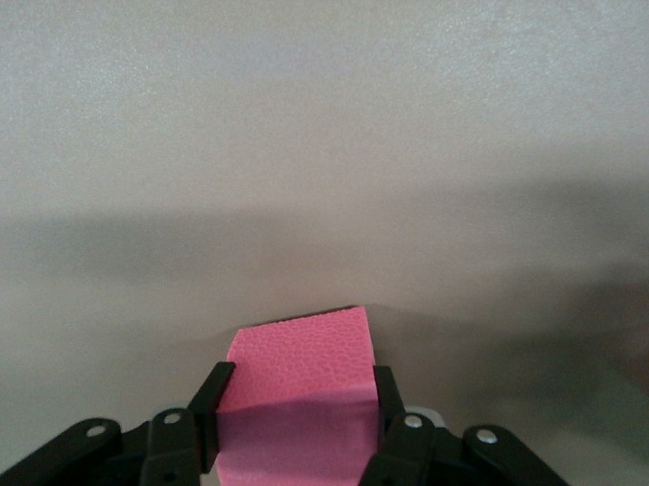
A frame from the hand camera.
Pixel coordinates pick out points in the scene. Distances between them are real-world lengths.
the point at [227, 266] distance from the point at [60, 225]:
7.7 centimetres.
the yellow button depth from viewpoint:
Not in view.
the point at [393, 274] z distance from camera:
17.8 centimetres.
